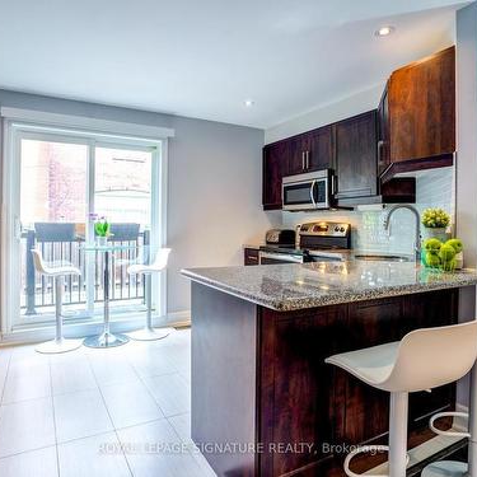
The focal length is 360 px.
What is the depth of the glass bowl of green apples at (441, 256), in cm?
203.3
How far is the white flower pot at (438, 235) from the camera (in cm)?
221.5
